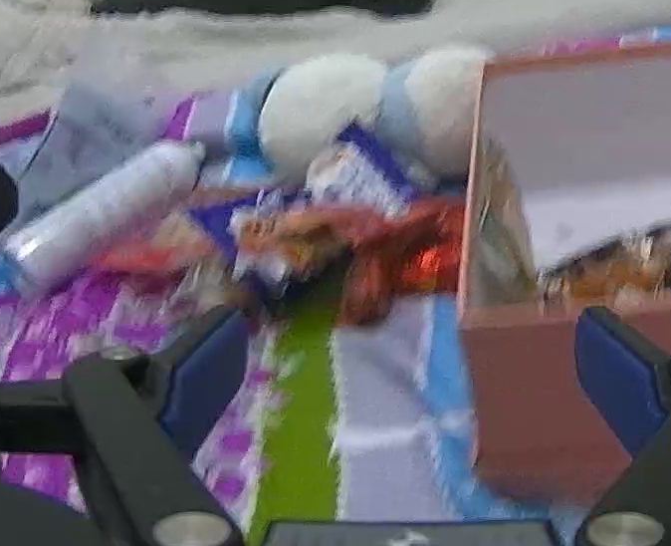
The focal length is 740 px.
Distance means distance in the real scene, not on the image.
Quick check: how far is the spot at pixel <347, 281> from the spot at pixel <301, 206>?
About 0.072 metres

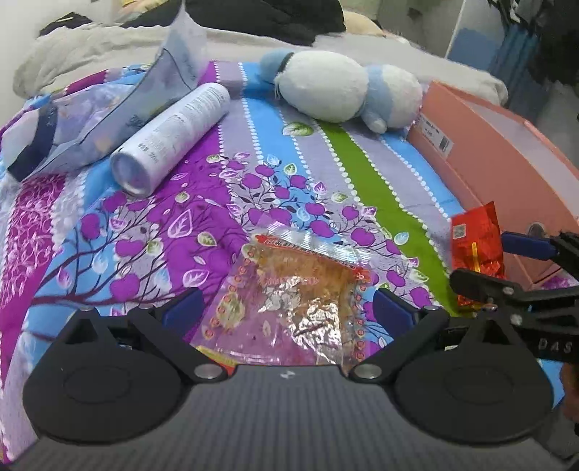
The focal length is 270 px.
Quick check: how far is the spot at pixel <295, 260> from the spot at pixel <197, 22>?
About 0.595 metres

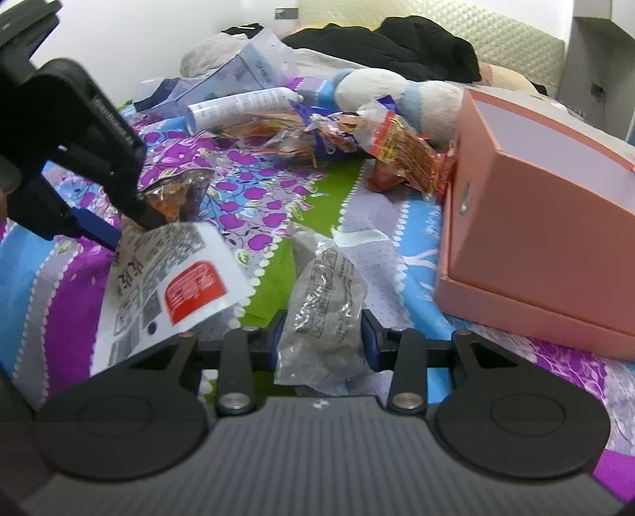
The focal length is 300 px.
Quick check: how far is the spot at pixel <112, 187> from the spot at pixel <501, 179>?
About 0.200 metres

